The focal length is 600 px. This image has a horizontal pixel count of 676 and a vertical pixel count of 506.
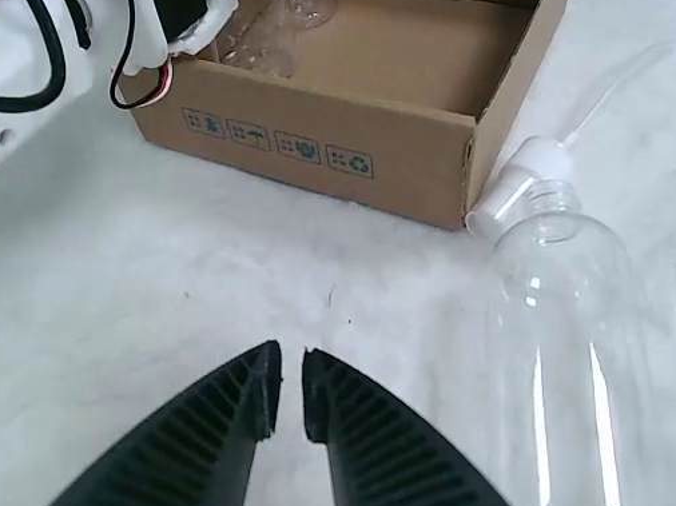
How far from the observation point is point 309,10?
1.251 ft

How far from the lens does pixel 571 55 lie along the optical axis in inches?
13.25

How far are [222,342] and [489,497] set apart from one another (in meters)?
0.156

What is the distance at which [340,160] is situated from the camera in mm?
245

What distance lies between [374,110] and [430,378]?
97 millimetres

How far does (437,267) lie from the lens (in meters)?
0.243

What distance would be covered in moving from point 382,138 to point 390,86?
0.121 m

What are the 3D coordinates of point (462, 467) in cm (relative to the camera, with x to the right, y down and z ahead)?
(2.0, 3.5, 9.6)

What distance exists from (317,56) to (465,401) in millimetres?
230

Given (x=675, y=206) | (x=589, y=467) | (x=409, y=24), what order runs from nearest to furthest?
(x=589, y=467) → (x=675, y=206) → (x=409, y=24)

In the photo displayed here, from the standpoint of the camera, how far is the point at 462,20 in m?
0.356

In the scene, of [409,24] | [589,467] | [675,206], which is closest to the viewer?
[589,467]

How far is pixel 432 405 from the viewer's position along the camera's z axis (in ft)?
0.687

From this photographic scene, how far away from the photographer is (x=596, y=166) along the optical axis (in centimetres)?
28.4

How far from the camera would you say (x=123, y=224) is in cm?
27.6

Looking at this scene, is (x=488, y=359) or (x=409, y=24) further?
(x=409, y=24)

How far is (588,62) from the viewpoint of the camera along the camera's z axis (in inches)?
13.09

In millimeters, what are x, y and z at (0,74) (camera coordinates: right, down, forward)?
(-103, -55, 183)

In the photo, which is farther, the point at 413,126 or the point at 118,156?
the point at 118,156

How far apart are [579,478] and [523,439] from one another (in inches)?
0.77

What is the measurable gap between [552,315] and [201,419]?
0.143 metres

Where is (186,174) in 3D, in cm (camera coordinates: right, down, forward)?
(-7.4, -3.8, 29.2)
